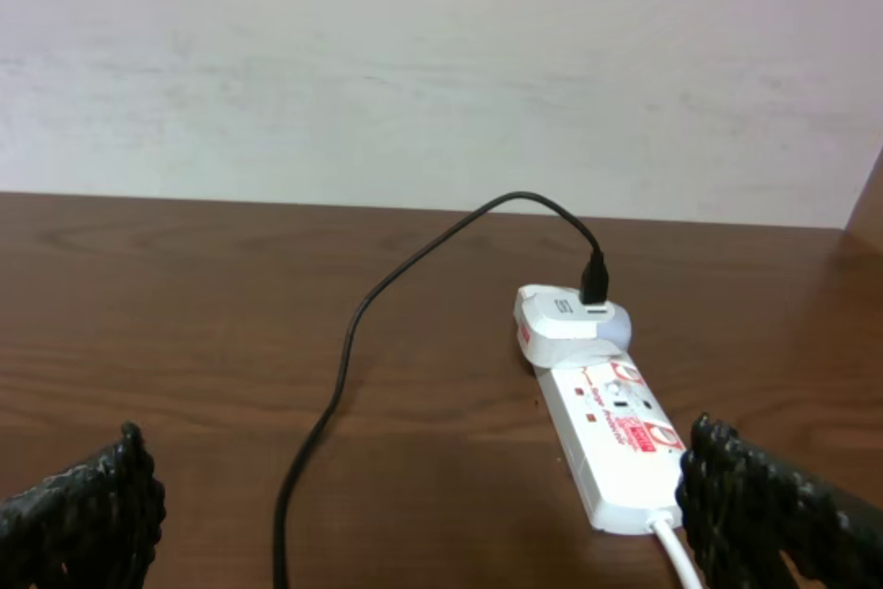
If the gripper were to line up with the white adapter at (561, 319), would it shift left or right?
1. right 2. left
1
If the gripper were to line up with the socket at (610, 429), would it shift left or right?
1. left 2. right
2
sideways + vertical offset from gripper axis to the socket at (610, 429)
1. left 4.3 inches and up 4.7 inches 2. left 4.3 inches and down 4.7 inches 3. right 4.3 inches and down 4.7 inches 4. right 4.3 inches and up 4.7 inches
3
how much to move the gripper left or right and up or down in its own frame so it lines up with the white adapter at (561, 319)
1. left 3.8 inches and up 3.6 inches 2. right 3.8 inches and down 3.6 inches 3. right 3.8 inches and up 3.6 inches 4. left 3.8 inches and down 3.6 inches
2
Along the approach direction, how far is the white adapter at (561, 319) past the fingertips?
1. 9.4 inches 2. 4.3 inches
1
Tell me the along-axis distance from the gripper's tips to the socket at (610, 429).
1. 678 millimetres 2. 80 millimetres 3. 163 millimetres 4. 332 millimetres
3
